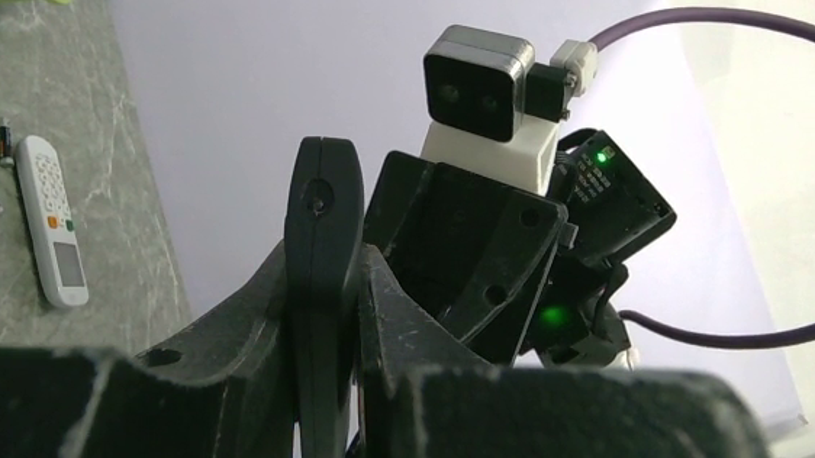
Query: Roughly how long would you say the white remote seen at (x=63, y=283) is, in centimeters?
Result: It's about 14.1 centimetres long.
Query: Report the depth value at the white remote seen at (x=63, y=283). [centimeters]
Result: Approximately 43.9 centimetres.
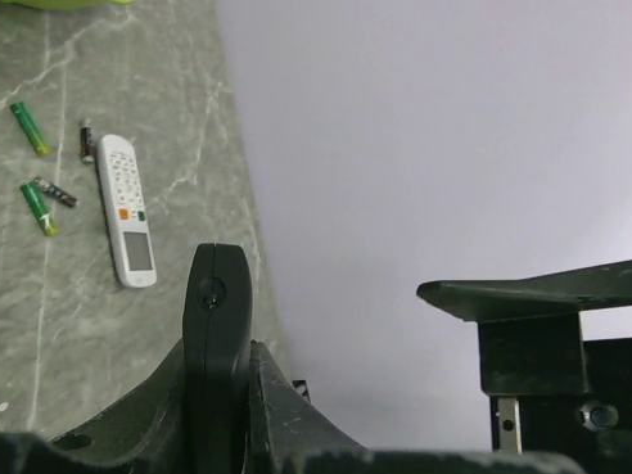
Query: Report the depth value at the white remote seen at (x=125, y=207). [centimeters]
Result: Approximately 46.3 centimetres.
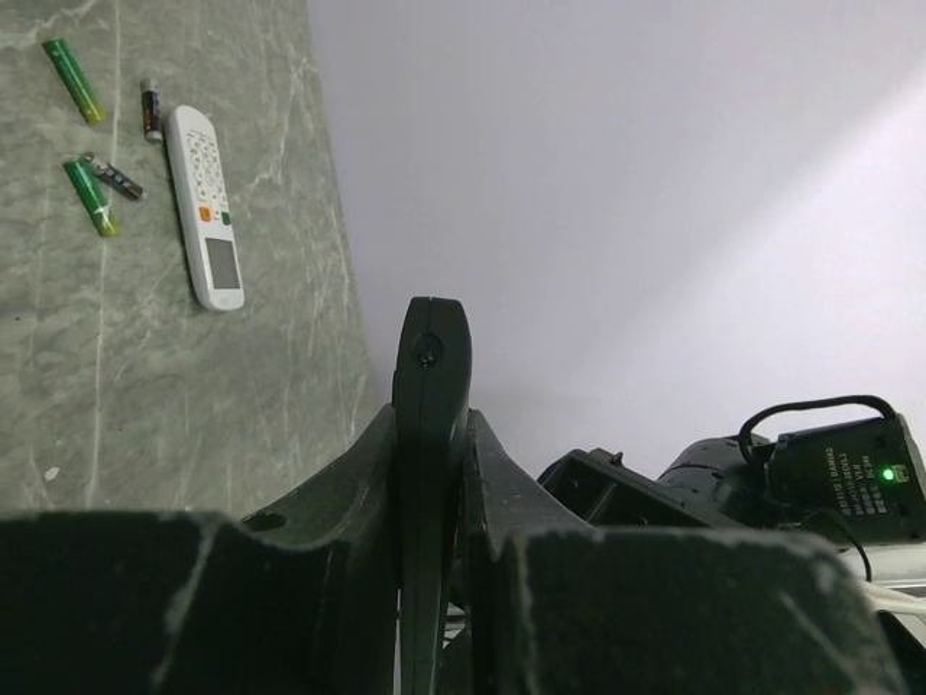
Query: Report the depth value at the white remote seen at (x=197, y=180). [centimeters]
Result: Approximately 39.1 centimetres.
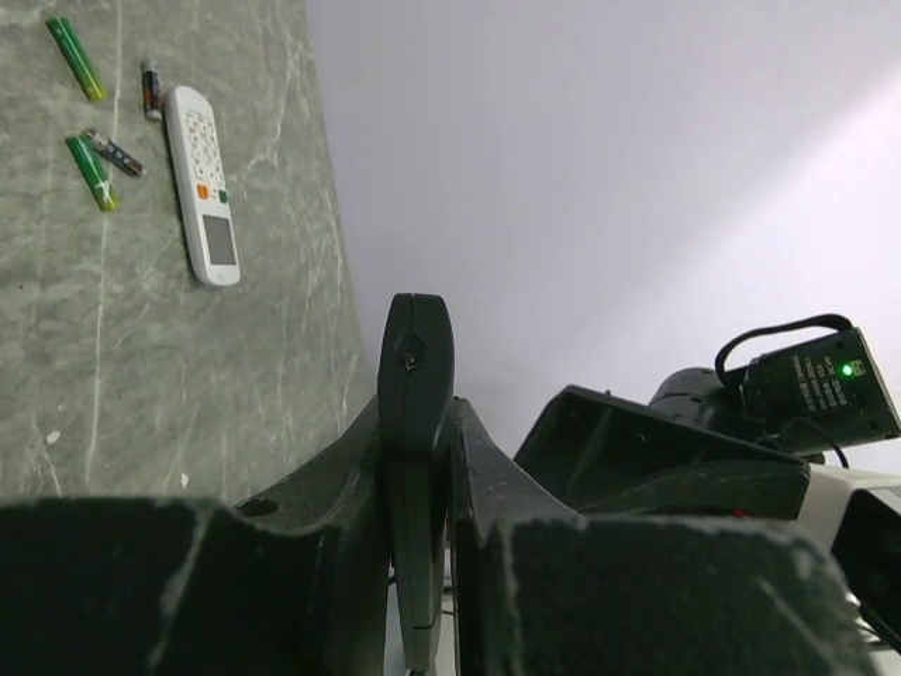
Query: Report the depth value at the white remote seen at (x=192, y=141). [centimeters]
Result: Approximately 39.0 centimetres.
